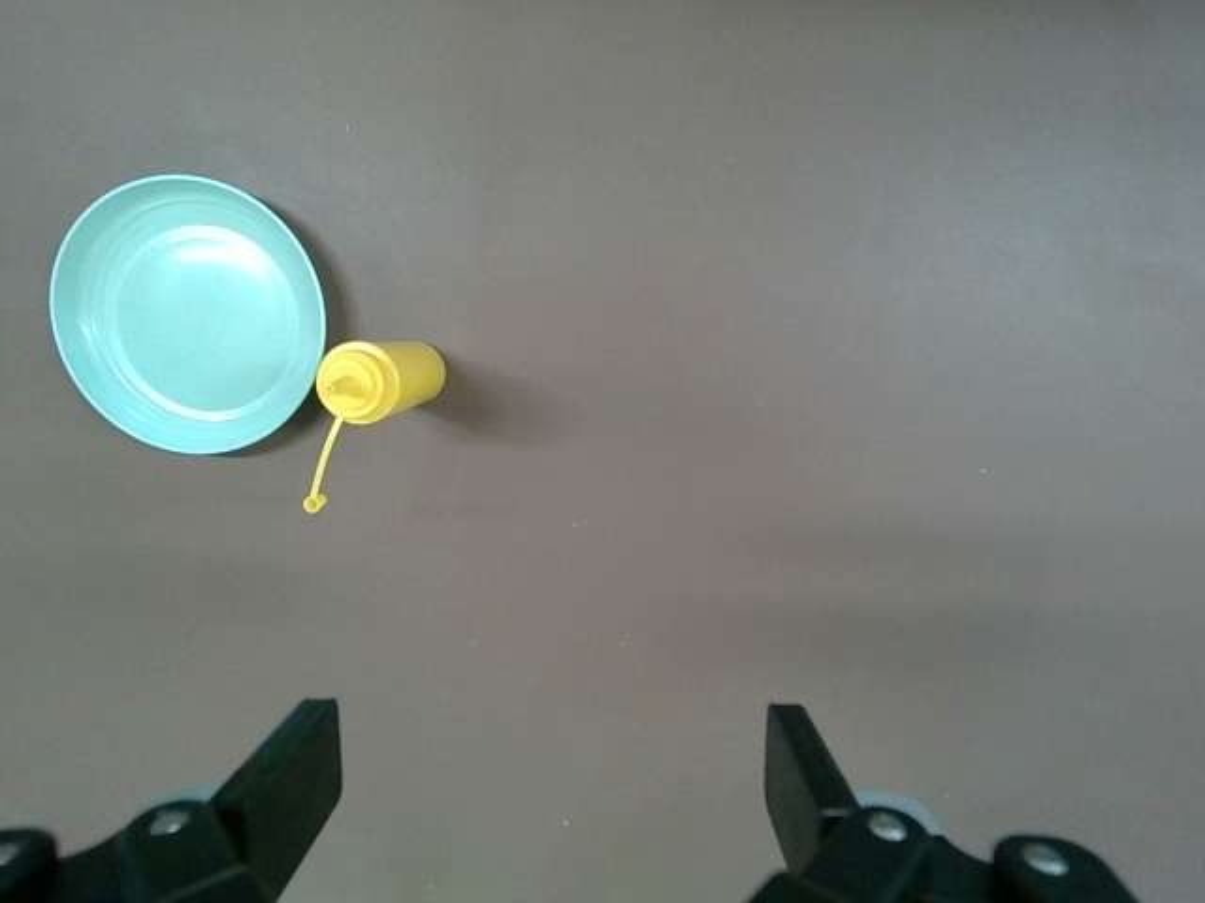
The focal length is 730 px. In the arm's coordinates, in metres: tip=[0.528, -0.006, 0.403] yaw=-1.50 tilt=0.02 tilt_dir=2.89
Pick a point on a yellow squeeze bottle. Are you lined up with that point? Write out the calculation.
Yellow squeeze bottle: at (369, 380)
Where the gripper would land: (592, 459)
Offset right in the image ≈ -0.121 m
Offset up in the image ≈ 0.069 m
Image right, in the arm's axes = (cos(yaw), sin(yaw)) = (cos(-1.50), sin(-1.50)) = (0.071, -0.997)
Image up, in the arm's axes = (-sin(yaw), cos(yaw)) = (0.997, 0.071)
Move = offset right × image right + offset up × image up = -0.121 × (0.071, -0.997) + 0.069 × (0.997, 0.071) = (0.060, 0.126) m
Target = tip + move = (0.528, -0.006) + (0.060, 0.126) = (0.588, 0.120) m
Length of the move = √(0.060² + 0.126²) = 0.140 m
Lined up (within 0.02 m)? 0.140 ≥ 0.02, so no
